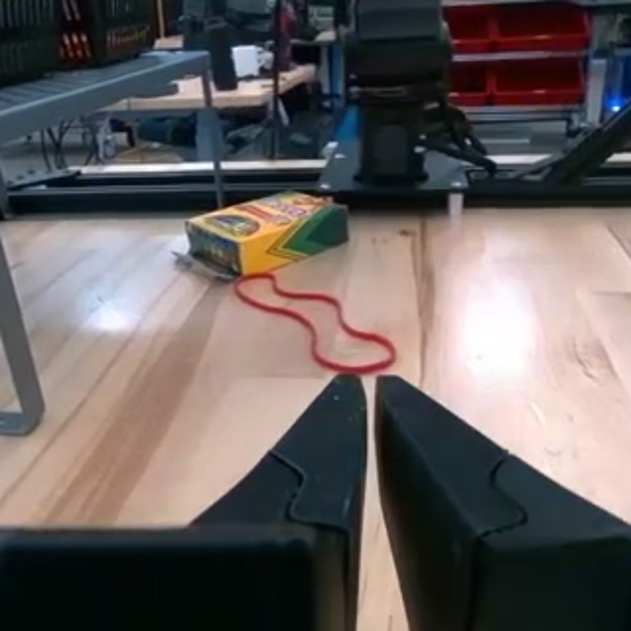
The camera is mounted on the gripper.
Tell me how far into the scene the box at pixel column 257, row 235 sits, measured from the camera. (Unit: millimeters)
432 mm
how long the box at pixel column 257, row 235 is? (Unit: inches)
4.7 in
